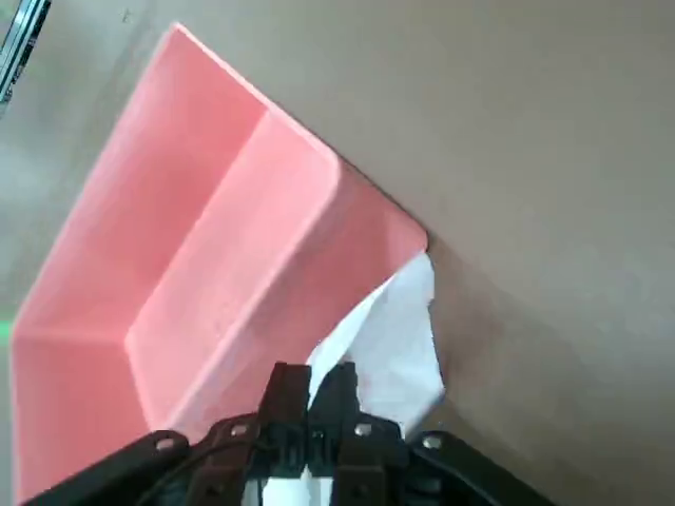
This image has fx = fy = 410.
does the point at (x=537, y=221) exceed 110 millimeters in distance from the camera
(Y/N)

Y

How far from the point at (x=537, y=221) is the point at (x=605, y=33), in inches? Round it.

4 inches

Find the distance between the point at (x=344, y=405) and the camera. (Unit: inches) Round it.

5 inches

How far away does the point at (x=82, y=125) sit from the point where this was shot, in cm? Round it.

73 centimeters

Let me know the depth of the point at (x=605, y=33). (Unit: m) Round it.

0.21 meters

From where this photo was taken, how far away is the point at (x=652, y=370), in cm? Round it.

17 centimeters

